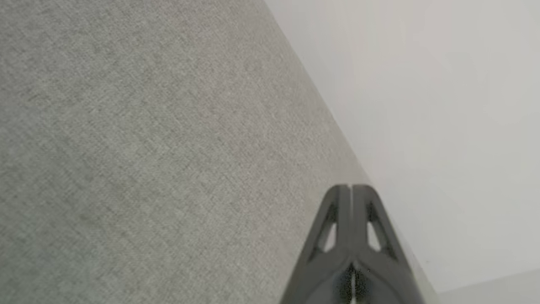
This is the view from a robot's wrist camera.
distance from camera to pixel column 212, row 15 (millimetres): 308
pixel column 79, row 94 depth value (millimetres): 198
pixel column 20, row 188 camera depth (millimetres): 169
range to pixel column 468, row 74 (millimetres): 543
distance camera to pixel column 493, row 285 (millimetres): 785
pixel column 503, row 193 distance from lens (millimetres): 641
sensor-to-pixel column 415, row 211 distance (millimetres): 718
